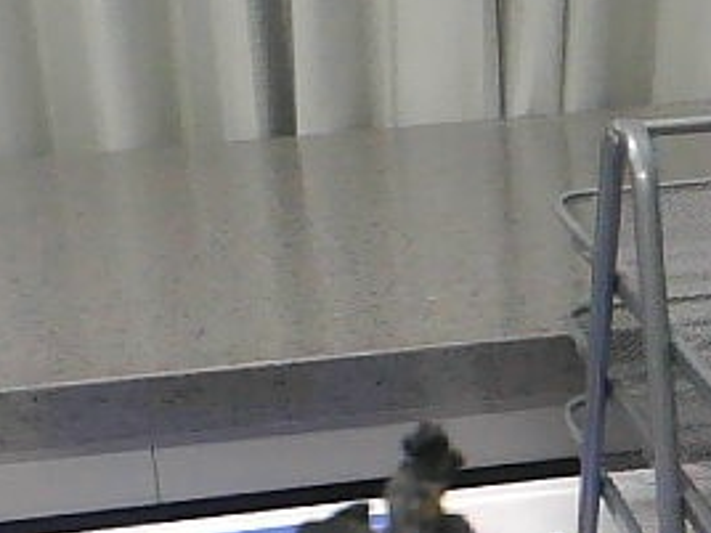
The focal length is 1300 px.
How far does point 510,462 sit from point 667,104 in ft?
2.278

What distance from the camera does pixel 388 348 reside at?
761 mm

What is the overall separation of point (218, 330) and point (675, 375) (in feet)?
1.269

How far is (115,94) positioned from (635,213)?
93.0cm

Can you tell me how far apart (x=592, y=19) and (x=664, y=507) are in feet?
3.090

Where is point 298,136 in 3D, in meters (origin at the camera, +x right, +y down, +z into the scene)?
(-0.059, -0.135, 1.358)

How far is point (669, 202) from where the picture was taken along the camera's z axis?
0.690 m

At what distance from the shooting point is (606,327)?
56.7 cm

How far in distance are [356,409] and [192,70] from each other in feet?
2.194

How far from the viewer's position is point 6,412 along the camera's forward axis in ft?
2.443

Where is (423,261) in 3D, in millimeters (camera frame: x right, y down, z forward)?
(48, -4, 918)

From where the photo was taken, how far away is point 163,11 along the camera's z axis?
52.50 inches

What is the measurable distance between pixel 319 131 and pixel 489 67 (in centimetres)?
18.9

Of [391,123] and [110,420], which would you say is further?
[391,123]

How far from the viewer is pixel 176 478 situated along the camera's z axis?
0.779 metres

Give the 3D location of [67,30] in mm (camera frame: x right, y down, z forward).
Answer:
(-288, -236, 1320)

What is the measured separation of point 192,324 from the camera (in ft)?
2.710

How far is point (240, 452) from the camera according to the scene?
2.542ft

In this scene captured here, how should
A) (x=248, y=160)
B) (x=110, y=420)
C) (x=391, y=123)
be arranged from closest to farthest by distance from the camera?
1. (x=110, y=420)
2. (x=248, y=160)
3. (x=391, y=123)

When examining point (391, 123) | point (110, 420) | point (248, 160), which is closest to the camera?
point (110, 420)

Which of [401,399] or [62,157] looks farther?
[62,157]

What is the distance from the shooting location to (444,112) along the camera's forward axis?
4.488ft
